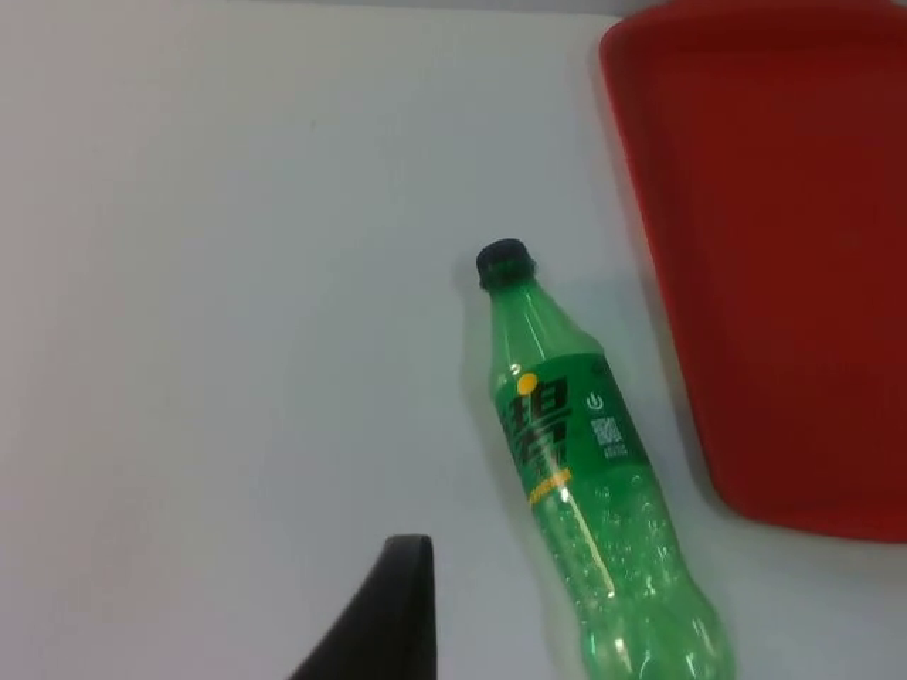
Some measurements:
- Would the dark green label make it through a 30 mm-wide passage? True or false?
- False.
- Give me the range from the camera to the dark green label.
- Around 397 mm.
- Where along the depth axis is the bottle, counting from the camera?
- Around 369 mm.
